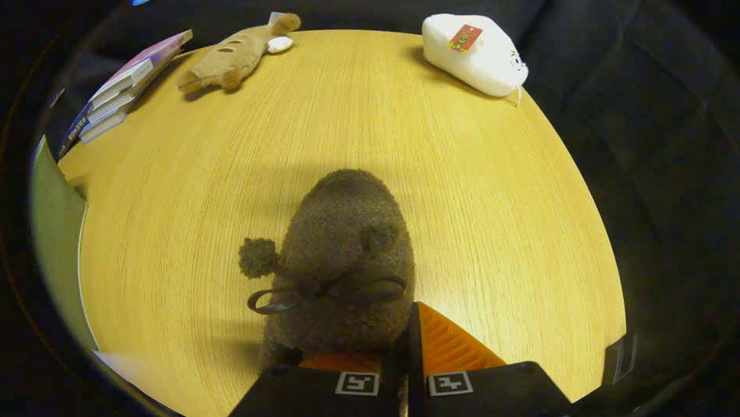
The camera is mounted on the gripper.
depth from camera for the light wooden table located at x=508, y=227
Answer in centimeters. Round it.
The depth is 21 cm.
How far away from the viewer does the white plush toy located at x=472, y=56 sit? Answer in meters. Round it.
0.26 m.
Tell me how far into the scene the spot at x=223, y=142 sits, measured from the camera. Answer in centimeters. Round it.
25 cm or so.
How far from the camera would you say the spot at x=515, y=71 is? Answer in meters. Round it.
Roughly 0.27 m from the viewpoint.
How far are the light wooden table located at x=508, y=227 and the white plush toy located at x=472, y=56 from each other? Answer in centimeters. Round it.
My estimate is 26 cm.
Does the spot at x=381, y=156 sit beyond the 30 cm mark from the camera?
no
